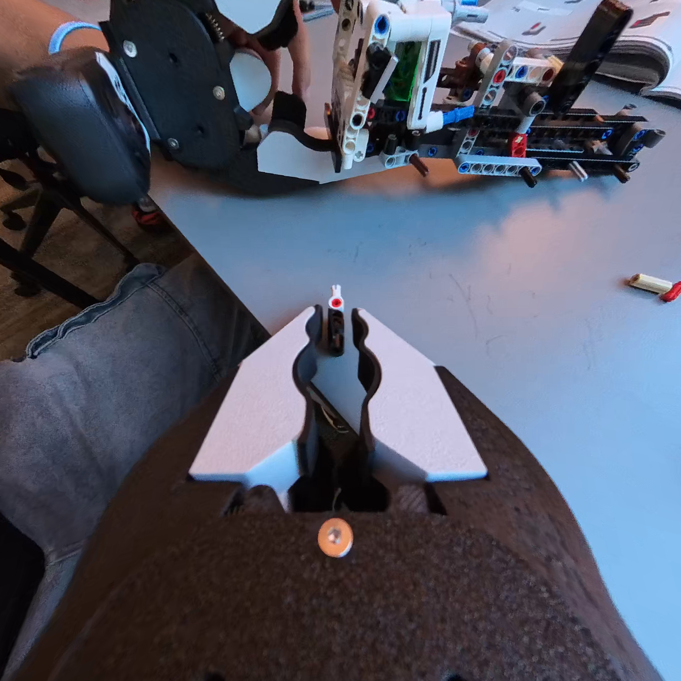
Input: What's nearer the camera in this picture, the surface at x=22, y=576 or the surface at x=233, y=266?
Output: The surface at x=22, y=576 and the surface at x=233, y=266 differ in depth, and the closer of them is the surface at x=233, y=266.
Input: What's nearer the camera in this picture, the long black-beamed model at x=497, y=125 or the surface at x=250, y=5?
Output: The long black-beamed model at x=497, y=125 and the surface at x=250, y=5 differ in depth, and the closer of them is the surface at x=250, y=5.
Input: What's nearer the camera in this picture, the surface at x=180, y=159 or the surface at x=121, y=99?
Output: The surface at x=180, y=159 and the surface at x=121, y=99 differ in depth, and the closer of them is the surface at x=121, y=99.
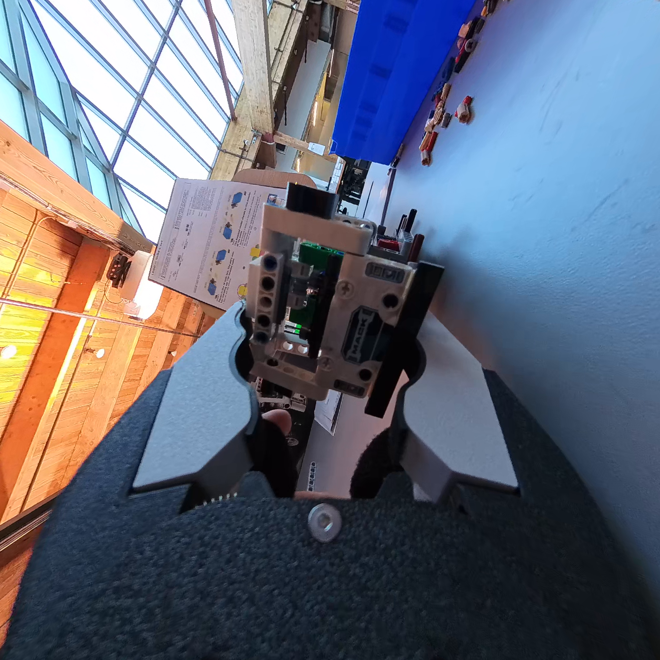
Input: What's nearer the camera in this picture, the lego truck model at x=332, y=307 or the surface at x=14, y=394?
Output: The lego truck model at x=332, y=307 and the surface at x=14, y=394 differ in depth, and the closer of them is the lego truck model at x=332, y=307.
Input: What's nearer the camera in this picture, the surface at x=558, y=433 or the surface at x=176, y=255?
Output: The surface at x=558, y=433 and the surface at x=176, y=255 differ in depth, and the closer of them is the surface at x=558, y=433.
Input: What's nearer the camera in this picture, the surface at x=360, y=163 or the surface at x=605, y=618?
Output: The surface at x=360, y=163 and the surface at x=605, y=618 differ in depth, and the closer of them is the surface at x=605, y=618.
